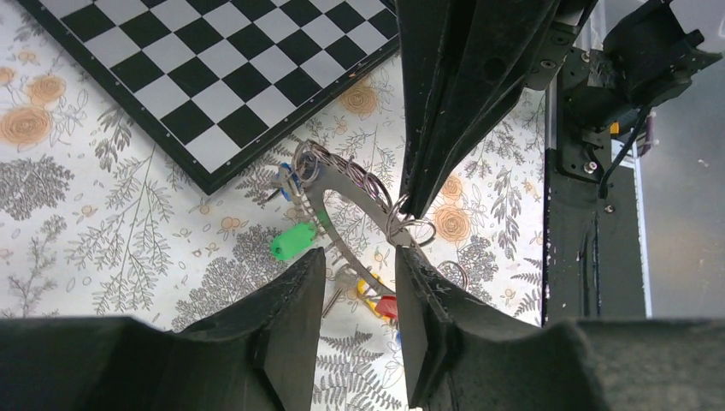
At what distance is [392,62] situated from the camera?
0.44m

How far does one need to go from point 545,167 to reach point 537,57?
1.074 feet

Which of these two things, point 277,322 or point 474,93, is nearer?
point 277,322

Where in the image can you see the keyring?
(328, 229)

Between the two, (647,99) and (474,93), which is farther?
(647,99)

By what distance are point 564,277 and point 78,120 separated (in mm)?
512

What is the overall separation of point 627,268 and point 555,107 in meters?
0.21

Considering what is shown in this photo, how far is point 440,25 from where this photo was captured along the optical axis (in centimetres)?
11.8

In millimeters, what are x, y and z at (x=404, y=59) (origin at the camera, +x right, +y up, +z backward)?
(15, 54, -132)

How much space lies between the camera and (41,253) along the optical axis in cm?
30.0

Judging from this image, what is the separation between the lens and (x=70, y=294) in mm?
295

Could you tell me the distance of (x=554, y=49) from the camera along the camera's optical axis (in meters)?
0.14

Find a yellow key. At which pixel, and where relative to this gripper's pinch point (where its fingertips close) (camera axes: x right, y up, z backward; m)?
(365,288), offset (0.003, -0.054, -0.190)

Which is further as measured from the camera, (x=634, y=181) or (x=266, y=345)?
(x=634, y=181)

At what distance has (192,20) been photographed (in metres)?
0.38

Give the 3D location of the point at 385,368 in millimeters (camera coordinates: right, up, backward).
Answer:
(19, -142, -327)

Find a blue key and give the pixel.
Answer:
[286, 177]

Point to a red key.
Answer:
(386, 306)

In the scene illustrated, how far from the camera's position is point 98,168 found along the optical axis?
1.084ft

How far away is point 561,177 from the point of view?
43.5 centimetres

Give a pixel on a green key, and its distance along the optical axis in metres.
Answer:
(292, 241), 0.329 metres

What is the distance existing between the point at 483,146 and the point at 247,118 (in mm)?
262
